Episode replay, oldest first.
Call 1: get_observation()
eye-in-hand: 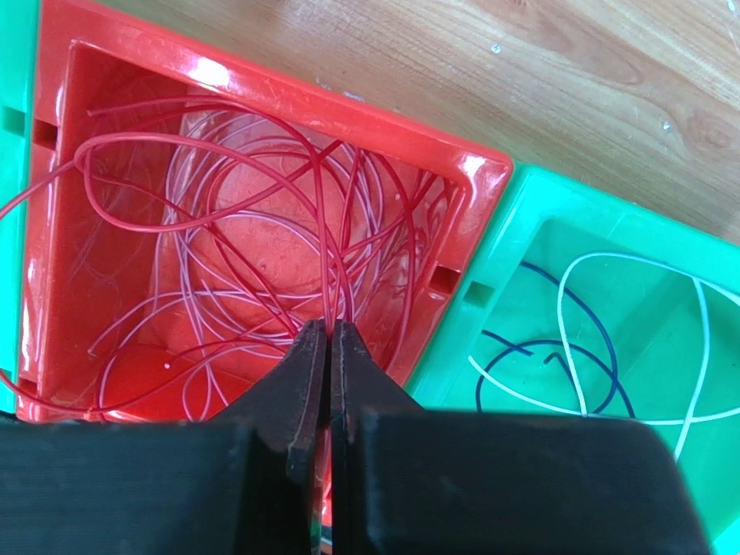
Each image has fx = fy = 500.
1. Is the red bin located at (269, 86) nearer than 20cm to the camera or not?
Yes
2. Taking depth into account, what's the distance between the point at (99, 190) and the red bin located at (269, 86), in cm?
7.1
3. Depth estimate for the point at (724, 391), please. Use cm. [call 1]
18.2
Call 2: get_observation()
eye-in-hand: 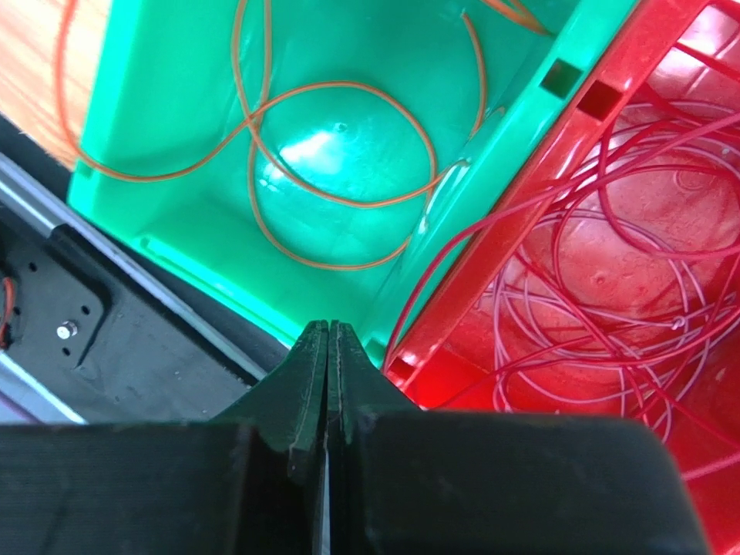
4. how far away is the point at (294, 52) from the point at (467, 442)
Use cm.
19.9
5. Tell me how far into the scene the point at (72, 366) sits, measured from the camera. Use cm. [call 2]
30.2
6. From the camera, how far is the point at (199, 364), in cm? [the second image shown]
28.4
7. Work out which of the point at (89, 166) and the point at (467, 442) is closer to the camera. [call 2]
point at (467, 442)
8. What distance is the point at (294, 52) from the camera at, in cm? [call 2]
20.0
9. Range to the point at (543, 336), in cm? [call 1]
22.6
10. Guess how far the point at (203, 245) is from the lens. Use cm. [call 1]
21.6
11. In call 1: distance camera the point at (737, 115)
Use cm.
18.8
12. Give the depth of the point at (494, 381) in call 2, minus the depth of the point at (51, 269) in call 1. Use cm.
9.4
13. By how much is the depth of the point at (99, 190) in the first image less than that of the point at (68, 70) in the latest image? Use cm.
8.1
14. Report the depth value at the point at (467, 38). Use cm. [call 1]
18.1
